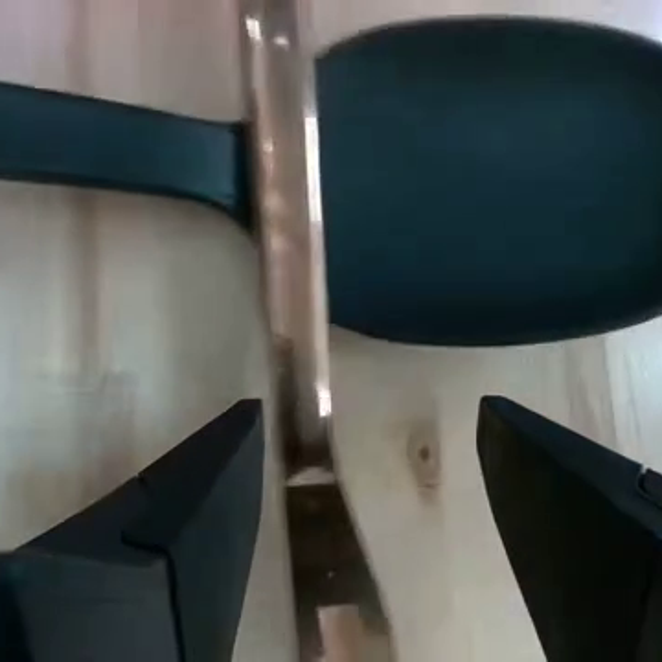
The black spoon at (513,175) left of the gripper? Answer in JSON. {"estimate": false}
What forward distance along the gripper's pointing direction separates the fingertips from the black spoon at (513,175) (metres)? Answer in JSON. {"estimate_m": 0.026}
